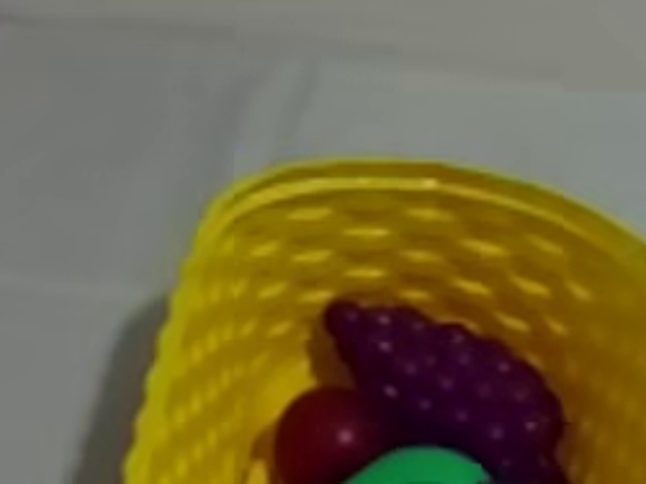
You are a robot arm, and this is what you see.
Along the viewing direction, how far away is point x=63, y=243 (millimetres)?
It's roughly 513 millimetres from the lens.
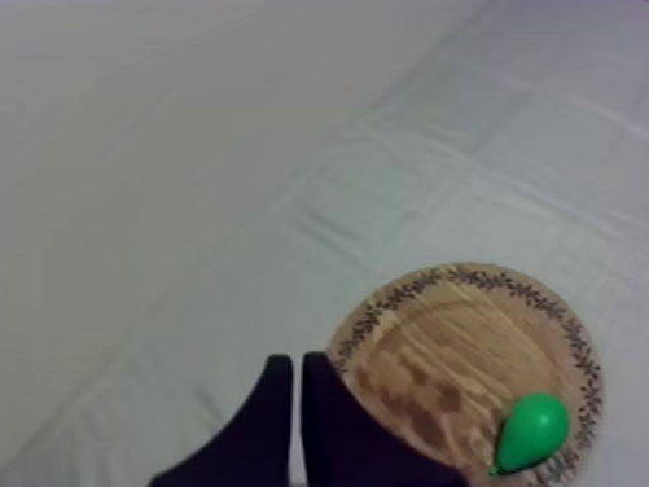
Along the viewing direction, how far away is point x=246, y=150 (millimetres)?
It's roughly 692 millimetres from the lens.
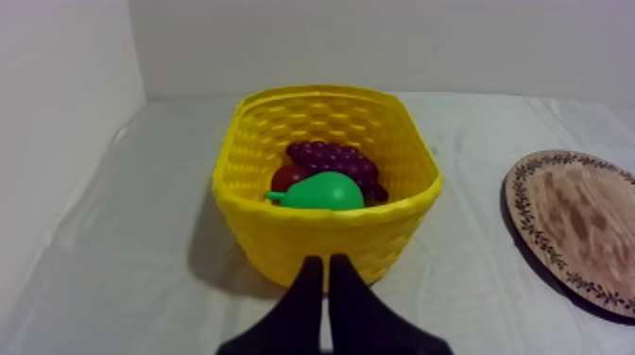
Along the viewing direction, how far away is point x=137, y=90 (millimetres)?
It's roughly 626 millimetres from the lens.
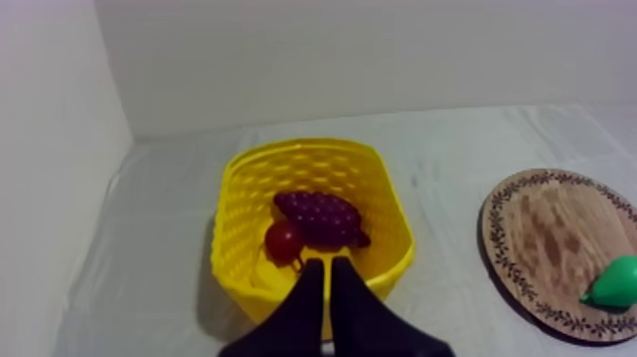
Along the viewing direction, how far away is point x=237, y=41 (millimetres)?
It's roughly 592 millimetres from the lens.
